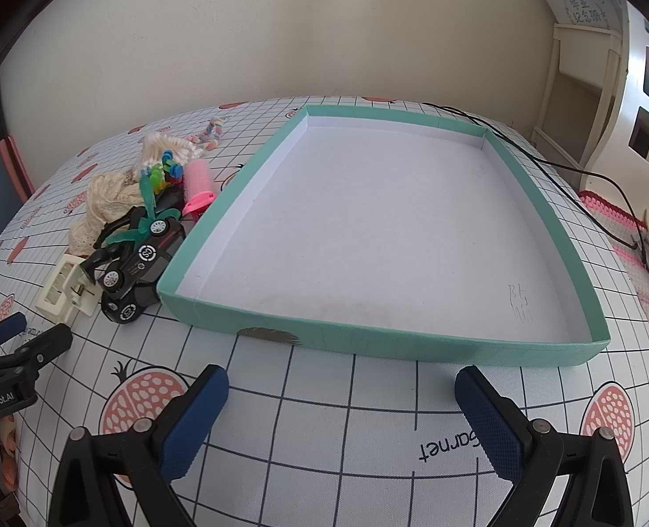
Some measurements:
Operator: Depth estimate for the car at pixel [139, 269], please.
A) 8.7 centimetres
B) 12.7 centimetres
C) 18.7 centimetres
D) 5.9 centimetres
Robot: B)
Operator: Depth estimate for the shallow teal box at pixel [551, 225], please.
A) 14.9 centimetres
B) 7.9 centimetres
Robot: A)
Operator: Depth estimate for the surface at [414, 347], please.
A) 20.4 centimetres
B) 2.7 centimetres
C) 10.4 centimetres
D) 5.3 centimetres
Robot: C)
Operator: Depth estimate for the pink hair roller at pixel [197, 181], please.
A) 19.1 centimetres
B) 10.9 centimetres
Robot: A)
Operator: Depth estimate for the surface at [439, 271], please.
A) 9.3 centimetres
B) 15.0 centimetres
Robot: B)
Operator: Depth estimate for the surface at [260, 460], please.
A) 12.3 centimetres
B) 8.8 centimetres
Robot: B)
